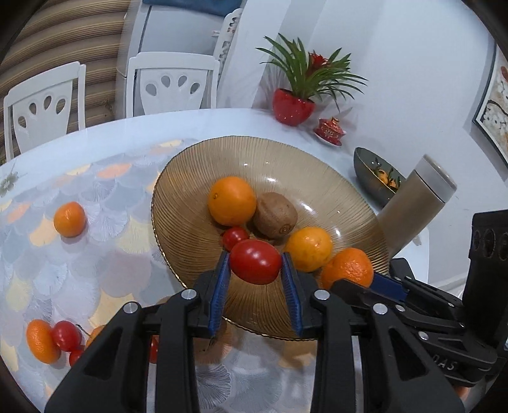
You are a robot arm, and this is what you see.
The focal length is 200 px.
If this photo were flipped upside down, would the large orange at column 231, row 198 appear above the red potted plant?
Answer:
yes
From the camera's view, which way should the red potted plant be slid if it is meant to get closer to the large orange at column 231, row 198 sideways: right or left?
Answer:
left
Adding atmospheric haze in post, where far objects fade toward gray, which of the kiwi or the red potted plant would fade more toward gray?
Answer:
the red potted plant
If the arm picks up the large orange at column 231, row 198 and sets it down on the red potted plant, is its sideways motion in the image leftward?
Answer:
no
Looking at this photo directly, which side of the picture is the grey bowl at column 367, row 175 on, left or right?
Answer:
right
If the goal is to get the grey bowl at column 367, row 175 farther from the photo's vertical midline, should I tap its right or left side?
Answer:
left
